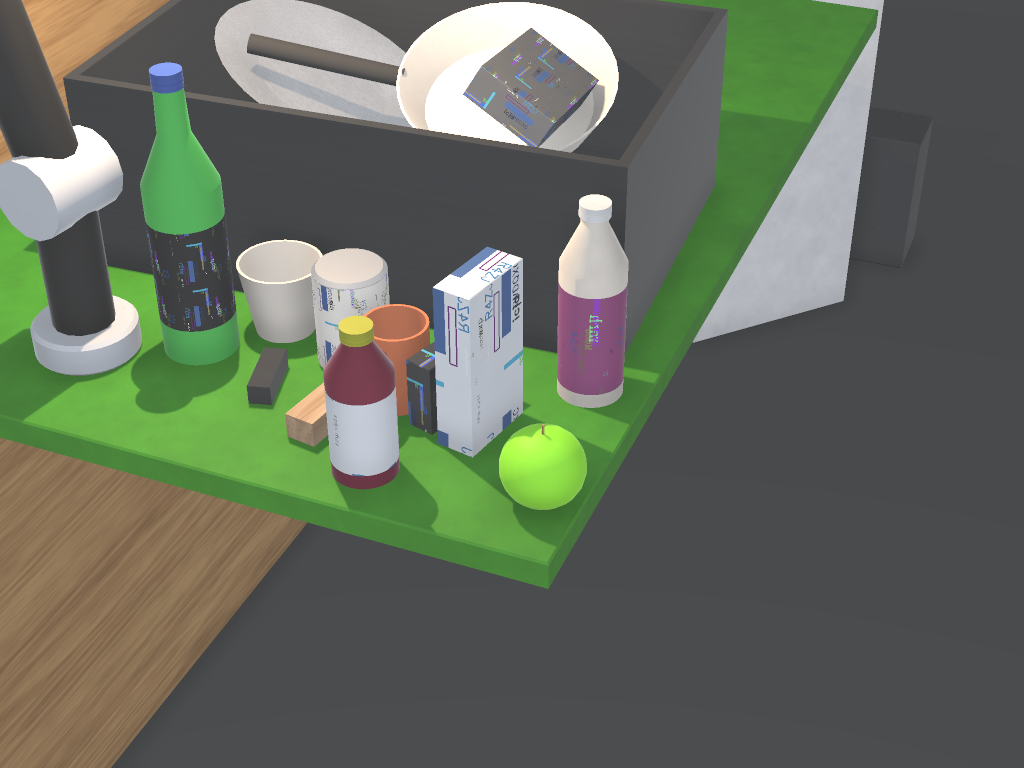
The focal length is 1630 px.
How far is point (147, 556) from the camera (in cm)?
239.6
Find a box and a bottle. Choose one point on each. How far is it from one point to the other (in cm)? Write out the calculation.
Box: at (478, 350), depth ≈ 144.4 cm
Bottle: at (361, 408), depth ≈ 141.2 cm
Offset across the image ≈ 11.3 cm
Depth offset = 144.4 − 141.2 = 3.2 cm
Total distance = √(offset across the image² + depth offset²) = √(11.3² + 3.2²) = 11.7 cm
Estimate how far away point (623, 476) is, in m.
3.004
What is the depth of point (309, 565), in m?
2.804
